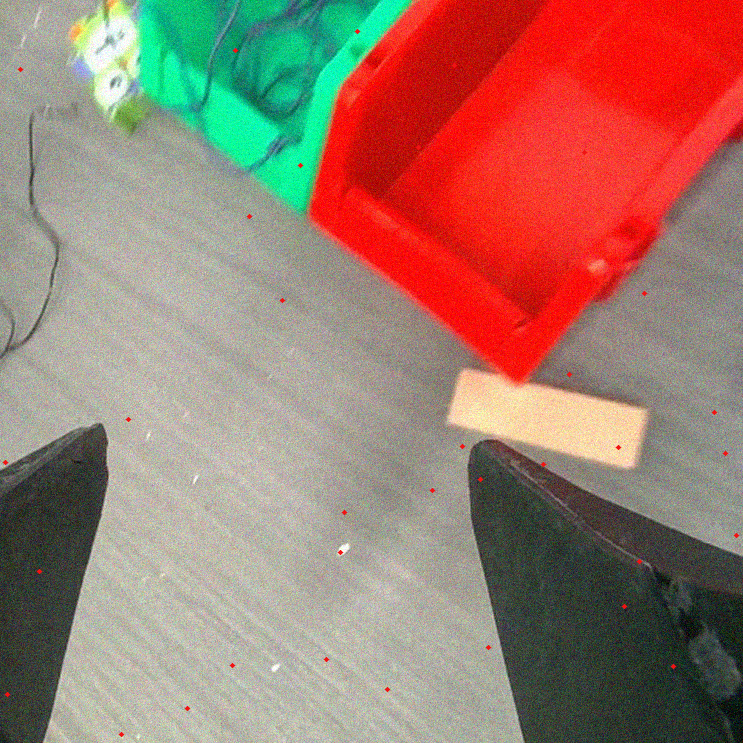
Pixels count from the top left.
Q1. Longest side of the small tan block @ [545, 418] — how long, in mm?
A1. 76

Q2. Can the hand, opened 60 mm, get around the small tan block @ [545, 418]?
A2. yes

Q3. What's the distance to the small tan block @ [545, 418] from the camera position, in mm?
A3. 273

